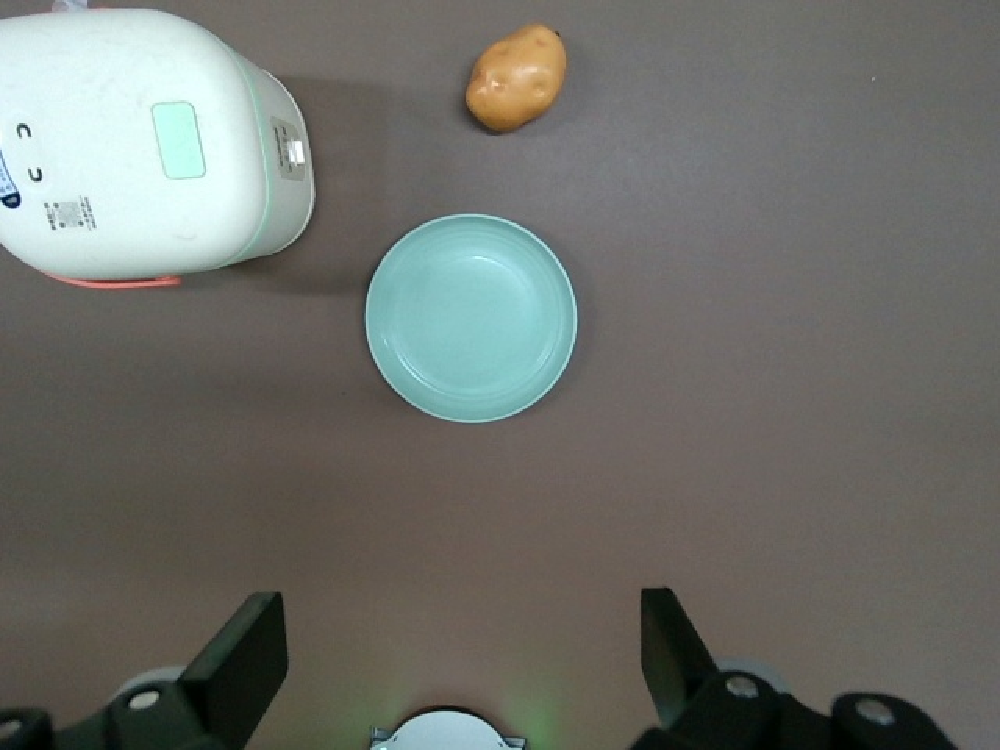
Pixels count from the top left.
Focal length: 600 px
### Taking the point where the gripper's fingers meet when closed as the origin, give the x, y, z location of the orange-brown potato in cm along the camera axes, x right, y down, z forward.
(2.0, -29.5, 32.4)

